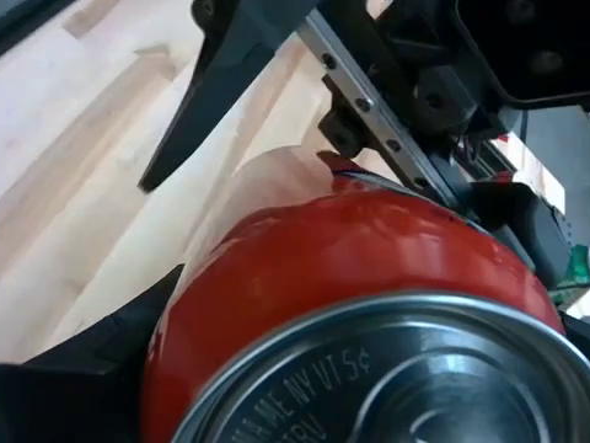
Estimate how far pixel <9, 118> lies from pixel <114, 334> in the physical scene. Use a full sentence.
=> The 3D distance between pixel <114, 334> and pixel <9, 118> comes to 11.2 inches.
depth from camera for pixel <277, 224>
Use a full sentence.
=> Seen from the camera, pixel <277, 224> lies at a depth of 2.6 inches.
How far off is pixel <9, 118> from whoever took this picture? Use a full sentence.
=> The distance from the camera to pixel <9, 118> is 11.0 inches.
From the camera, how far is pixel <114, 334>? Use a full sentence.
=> From the viewpoint of this photo, pixel <114, 334> is 2.7 inches away.
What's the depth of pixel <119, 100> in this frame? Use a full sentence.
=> Judging by eye, pixel <119, 100> is 12.9 inches from the camera.
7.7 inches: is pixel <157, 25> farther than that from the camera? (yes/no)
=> yes
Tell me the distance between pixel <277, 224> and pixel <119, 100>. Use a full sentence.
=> Pixel <277, 224> and pixel <119, 100> are 12.3 inches apart.
